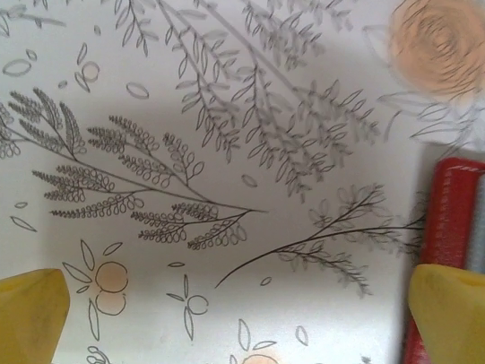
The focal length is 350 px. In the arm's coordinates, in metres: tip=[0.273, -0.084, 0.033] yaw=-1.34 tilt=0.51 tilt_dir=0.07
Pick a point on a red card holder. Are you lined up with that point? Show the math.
Red card holder: at (456, 176)
Spot straight below the gripper: (233, 261)
Gap right in the picture ≈ 0.072 m
Gap up in the picture ≈ 0.027 m
Picture right, in the arm's axes = (cos(yaw), sin(yaw)) = (cos(-1.34), sin(-1.34)) = (0.229, -0.973)
Picture up, in the arm's axes = (-sin(yaw), cos(yaw)) = (0.973, 0.229)
Move = gap right × picture right + gap up × picture up = 0.072 × (0.229, -0.973) + 0.027 × (0.973, 0.229) = (0.043, -0.064) m
New position = tip + move = (0.273, -0.084) + (0.043, -0.064) = (0.316, -0.148) m
Distance to move = √(0.043² + (-0.064)²) = 0.077 m
Lined up (within 0.02 m)? 0.077 ≥ 0.02, so no
